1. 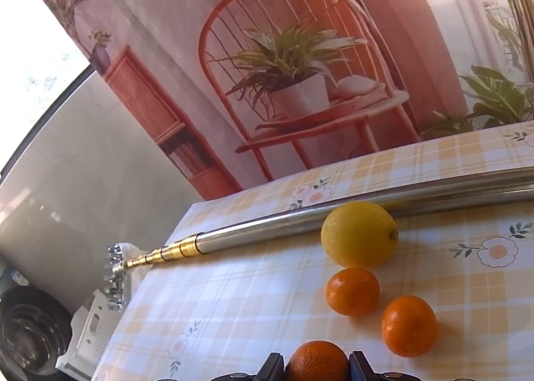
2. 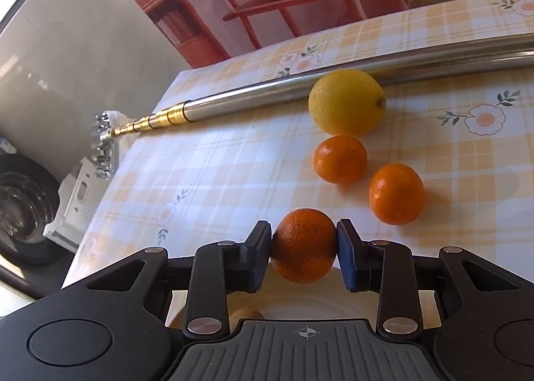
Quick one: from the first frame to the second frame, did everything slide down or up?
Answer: up
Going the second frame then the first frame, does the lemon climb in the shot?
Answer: no
